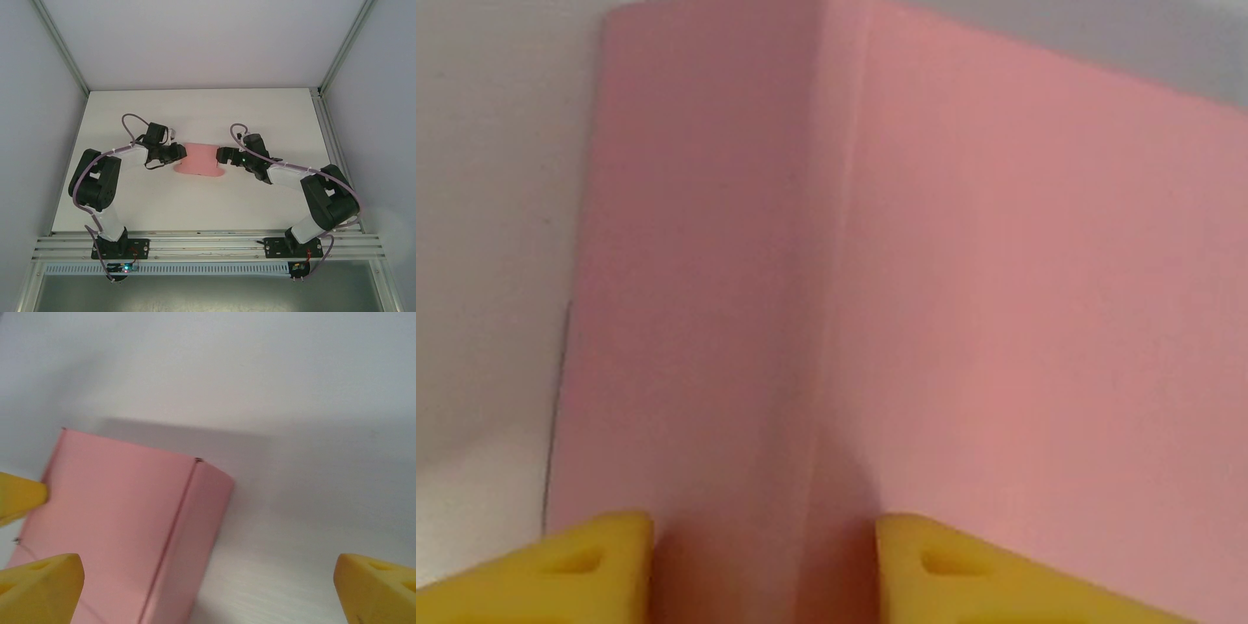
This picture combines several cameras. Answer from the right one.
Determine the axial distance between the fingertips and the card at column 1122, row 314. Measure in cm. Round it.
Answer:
4 centimeters
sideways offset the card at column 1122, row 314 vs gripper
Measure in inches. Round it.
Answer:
right by 2 inches
